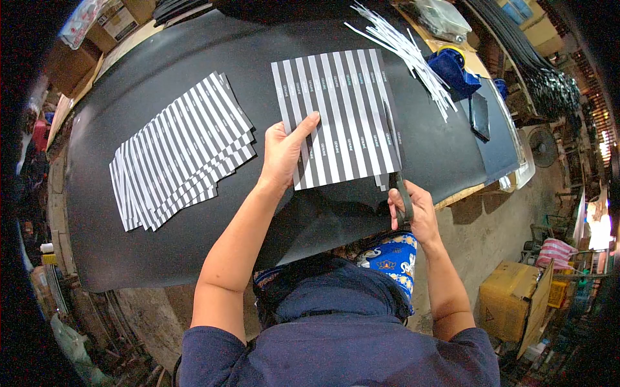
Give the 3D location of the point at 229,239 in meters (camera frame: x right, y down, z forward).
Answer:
(-0.135, 0.072, 0.265)

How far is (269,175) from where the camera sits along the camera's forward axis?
262 millimetres

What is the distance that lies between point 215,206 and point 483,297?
2.058 metres

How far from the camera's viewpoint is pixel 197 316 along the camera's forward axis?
0.657 feet

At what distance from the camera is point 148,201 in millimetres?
312

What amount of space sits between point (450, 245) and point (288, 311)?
1.368 meters

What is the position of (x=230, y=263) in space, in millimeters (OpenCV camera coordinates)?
(-135, 108, 261)

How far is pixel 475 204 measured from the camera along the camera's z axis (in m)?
1.273

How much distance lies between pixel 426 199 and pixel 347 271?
24.0 centimetres

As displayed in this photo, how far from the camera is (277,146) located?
0.266 metres

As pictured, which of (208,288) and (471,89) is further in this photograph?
(471,89)

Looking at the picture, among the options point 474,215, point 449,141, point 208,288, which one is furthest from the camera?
point 474,215

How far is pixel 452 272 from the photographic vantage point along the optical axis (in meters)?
0.263

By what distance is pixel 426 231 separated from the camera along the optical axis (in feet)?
0.859

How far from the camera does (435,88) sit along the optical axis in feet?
1.308

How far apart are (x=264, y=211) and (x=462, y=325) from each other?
1.246ft

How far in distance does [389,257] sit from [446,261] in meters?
0.203

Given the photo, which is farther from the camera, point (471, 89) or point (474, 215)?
point (474, 215)

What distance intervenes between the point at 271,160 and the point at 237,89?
9.01 inches

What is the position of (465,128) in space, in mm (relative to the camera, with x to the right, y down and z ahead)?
(384, -167, 406)

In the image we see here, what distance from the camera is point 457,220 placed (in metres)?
1.233

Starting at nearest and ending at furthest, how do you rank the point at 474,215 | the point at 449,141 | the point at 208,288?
the point at 208,288, the point at 449,141, the point at 474,215
